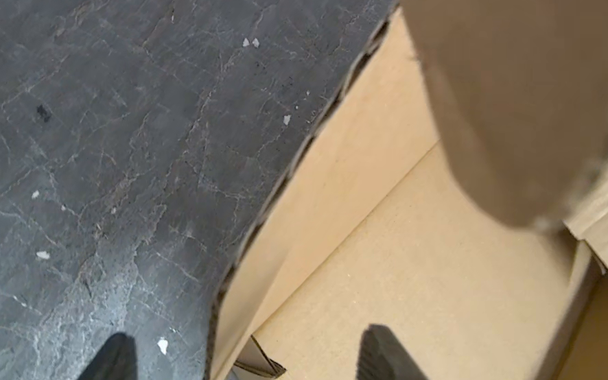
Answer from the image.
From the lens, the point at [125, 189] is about 23.3 cm away.
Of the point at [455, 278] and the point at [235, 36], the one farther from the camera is the point at [455, 278].
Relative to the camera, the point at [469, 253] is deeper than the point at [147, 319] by 11.3 cm.
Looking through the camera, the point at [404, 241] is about 31.6 cm away.
